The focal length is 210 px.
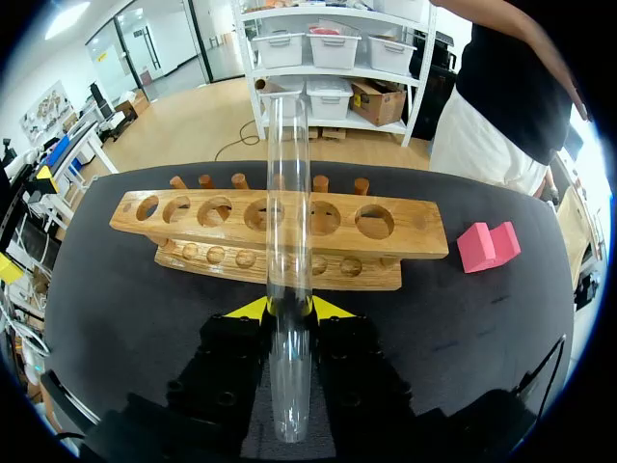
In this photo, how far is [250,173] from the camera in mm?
243

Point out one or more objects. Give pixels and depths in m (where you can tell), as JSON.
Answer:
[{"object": "pink block", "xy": [487, 246]}, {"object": "wooden rack", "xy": [404, 238], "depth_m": 0.095}]

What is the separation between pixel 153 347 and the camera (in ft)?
0.454

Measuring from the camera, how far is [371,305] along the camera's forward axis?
157 millimetres

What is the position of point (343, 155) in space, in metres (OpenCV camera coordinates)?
(0.335, -0.476, 1.338)

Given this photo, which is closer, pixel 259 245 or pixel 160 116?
pixel 259 245

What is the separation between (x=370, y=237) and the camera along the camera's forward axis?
4.10 inches

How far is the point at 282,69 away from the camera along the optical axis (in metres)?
0.973

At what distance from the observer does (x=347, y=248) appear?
9.6 cm

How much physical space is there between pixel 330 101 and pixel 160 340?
1.424 meters

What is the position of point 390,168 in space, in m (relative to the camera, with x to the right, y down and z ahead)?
(0.124, -0.072, 0.237)

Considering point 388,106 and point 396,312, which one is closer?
point 396,312

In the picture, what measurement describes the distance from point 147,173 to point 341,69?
119.1 centimetres

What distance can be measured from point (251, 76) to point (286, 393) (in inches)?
55.74

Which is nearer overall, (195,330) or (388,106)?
(195,330)

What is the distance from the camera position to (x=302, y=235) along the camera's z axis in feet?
0.308

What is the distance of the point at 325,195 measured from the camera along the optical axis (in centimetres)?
11.3

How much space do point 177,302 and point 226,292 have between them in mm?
54
